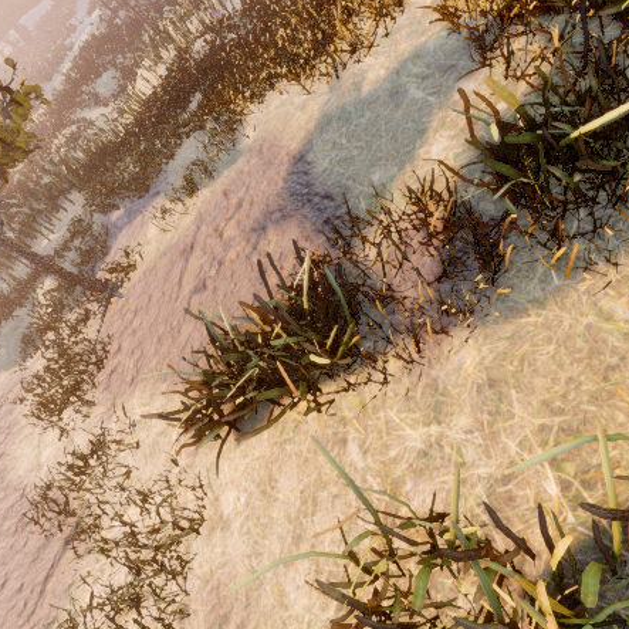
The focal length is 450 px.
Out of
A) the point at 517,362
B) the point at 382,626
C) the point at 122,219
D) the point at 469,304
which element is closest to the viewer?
the point at 382,626

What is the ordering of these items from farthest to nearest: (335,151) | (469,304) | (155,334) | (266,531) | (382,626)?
(155,334)
(335,151)
(266,531)
(469,304)
(382,626)

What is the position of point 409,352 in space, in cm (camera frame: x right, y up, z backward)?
(91, -37, -434)

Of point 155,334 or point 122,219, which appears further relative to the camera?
point 122,219

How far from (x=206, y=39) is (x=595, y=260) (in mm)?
17326

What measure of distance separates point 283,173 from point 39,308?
27.7 feet

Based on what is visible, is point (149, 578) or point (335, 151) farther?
point (335, 151)

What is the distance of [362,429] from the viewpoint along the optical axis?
15.2 feet

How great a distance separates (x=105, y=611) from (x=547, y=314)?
228 inches

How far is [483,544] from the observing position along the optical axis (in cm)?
348

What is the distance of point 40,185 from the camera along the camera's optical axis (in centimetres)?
1678

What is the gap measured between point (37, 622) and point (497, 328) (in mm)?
6884

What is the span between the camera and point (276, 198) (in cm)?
763

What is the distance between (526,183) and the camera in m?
4.38

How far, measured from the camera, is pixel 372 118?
22.4 ft

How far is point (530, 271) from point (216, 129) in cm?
783

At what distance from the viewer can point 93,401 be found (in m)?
8.54

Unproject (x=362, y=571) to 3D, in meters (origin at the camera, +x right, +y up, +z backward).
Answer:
(0.39, -2.08, -3.69)

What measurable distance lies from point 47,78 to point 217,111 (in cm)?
4694

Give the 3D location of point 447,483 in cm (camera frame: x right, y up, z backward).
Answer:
(113, -144, -385)

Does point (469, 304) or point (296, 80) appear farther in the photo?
point (296, 80)

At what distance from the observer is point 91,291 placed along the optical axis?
10.8 metres

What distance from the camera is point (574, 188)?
4.15 m
